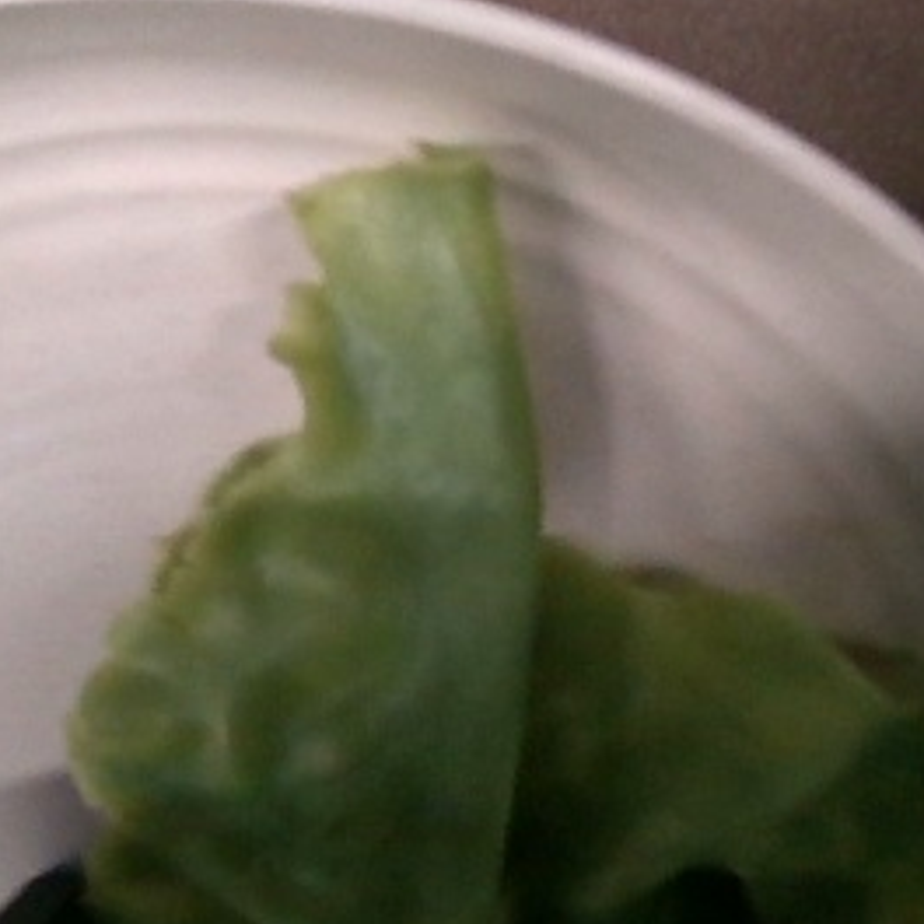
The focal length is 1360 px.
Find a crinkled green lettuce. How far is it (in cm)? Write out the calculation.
Pixel: (407, 754)
Edge pixels: (77, 766), (914, 665)
Size in the image = sqrt((914 - 77)^2 + (766 - 665)^2) = 843 px
True size ≈ 8.1 cm
Distance from the camera = focal length * true size / size in the image = 1360 * 8.1 / 843 = 13.1 cm
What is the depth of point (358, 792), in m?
0.125
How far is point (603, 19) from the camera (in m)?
0.126
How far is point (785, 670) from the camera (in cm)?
12.6
